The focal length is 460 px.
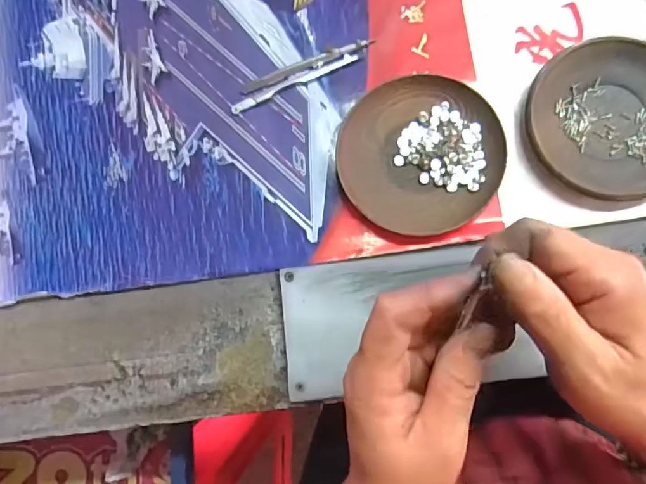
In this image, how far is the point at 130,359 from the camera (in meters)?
0.344

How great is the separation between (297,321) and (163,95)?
20.9 cm

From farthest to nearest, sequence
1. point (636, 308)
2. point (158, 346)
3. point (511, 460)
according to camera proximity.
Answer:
1. point (158, 346)
2. point (511, 460)
3. point (636, 308)

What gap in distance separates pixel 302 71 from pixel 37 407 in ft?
1.075

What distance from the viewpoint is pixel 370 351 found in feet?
0.673

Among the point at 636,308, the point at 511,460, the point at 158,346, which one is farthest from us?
the point at 158,346

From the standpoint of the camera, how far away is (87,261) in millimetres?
353

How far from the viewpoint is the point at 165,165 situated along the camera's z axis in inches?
14.12

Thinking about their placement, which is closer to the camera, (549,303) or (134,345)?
(549,303)

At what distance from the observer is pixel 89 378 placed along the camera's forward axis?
1.132ft

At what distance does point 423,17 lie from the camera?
1.172ft

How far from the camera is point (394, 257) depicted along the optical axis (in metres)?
0.330

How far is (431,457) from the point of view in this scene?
201 mm

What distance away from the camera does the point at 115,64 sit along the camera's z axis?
1.220 ft

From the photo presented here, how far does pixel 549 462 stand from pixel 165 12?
42.2 centimetres

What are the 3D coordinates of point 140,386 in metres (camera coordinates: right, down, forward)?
(-0.137, 0.108, 0.341)

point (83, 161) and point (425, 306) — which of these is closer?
point (425, 306)

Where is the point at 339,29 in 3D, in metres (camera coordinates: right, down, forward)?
(0.013, -0.167, 0.361)

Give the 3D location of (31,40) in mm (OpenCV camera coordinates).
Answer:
(-244, -169, 380)

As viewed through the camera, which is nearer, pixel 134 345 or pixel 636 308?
pixel 636 308

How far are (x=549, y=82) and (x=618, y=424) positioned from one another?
236 millimetres

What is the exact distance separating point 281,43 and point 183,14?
3.40 inches

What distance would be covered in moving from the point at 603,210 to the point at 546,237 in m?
0.167
